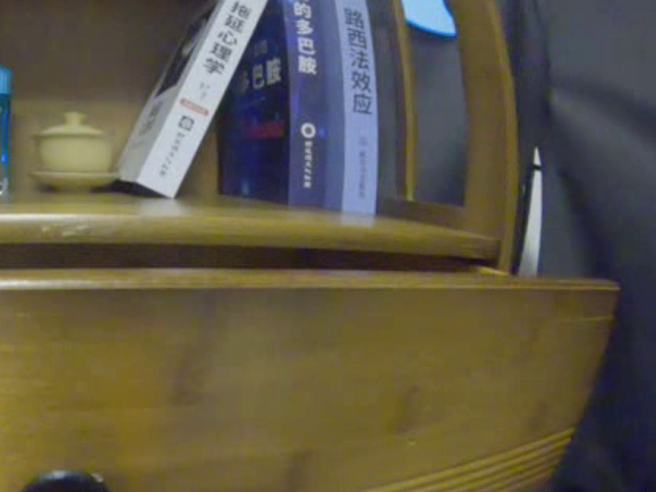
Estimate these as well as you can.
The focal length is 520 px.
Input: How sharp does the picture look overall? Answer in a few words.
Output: Slightly blurry and soft
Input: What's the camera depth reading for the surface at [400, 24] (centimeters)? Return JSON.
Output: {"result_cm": 40.3}
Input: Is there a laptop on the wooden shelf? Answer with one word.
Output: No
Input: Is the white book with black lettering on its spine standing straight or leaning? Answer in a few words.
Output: Leaning to one side
